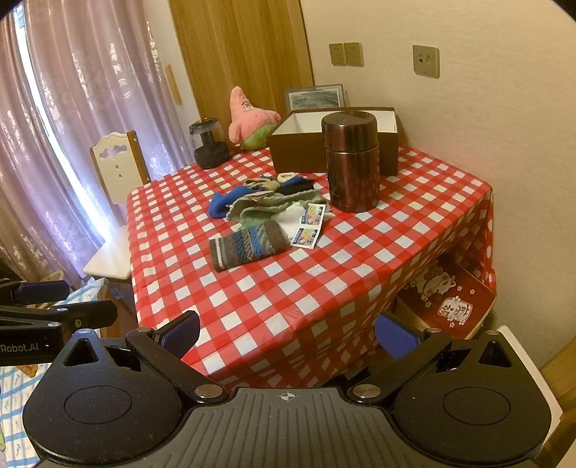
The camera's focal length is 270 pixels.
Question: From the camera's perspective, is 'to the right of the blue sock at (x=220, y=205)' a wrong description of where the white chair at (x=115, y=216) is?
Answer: Yes.

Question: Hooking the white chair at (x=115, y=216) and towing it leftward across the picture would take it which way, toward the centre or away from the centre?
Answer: Away from the centre.

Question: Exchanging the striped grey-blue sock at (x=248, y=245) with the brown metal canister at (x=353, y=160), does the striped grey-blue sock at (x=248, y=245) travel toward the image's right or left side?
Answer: Right.

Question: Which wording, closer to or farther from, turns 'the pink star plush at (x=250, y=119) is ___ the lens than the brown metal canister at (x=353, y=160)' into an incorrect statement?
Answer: Closer to.

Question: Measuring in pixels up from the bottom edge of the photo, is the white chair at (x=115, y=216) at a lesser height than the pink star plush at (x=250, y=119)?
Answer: Yes.

